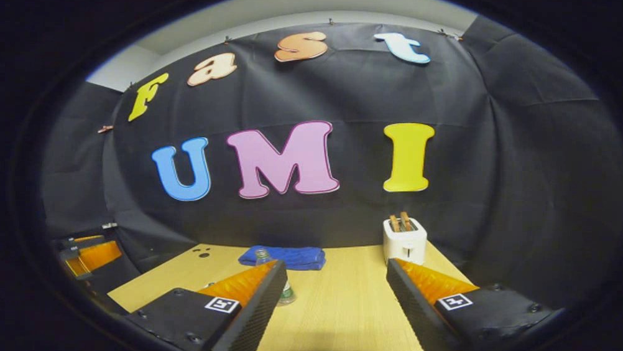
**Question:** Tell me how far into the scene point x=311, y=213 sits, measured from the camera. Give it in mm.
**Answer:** Approximately 719 mm

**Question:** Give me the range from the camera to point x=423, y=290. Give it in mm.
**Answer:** Approximately 82 mm

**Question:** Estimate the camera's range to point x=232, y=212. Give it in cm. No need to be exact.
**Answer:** Approximately 75 cm

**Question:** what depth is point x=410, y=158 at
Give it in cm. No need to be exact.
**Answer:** Approximately 62 cm

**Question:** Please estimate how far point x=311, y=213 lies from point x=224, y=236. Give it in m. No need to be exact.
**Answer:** Approximately 0.44 m

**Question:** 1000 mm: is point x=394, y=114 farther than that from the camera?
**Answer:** No

